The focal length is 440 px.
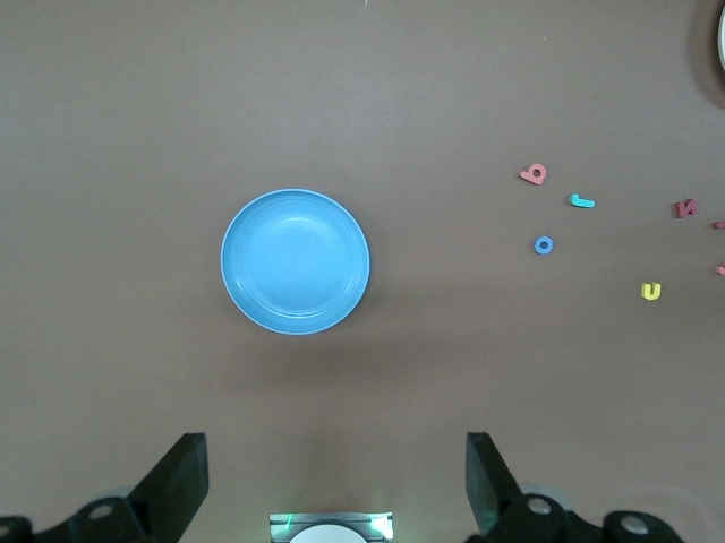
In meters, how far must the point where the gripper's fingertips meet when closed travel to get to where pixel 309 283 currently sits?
0.45

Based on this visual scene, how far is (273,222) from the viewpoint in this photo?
0.59 metres

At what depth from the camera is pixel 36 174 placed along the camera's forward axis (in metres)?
0.58

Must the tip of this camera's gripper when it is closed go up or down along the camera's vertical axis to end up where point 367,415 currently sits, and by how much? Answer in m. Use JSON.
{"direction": "down", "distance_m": 0.147}

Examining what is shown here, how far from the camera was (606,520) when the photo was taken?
0.10 meters

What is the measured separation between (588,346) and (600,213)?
0.20 meters

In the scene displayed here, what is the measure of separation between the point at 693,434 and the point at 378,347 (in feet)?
1.69

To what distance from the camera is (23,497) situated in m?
0.67

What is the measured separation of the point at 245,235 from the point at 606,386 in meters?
0.57

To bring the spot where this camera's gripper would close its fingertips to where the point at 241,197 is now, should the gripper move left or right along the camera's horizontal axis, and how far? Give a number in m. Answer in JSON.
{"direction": "left", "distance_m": 0.156}

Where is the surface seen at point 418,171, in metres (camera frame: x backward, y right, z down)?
(-0.588, 0.070, -0.141)

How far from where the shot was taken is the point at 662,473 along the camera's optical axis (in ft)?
2.27

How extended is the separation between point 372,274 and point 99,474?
524mm

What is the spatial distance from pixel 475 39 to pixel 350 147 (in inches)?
8.20

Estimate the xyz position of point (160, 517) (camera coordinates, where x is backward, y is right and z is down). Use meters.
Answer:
(-0.118, -0.056, 0.065)

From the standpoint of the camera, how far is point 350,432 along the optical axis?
26.17 inches

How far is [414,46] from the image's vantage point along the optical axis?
1.819 ft

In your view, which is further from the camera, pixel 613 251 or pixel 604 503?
pixel 604 503

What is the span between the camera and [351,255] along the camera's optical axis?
1.966 ft

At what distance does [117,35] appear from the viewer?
54.3 centimetres

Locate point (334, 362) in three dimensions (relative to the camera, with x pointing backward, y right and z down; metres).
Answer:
(-0.641, -0.046, 0.126)

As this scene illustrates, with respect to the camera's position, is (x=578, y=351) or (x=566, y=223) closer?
(x=566, y=223)

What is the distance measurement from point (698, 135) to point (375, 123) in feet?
1.43

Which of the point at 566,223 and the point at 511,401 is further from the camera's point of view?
the point at 511,401

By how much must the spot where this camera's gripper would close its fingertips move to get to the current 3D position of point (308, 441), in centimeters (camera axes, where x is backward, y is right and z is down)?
(-50.2, -7.7, 19.0)
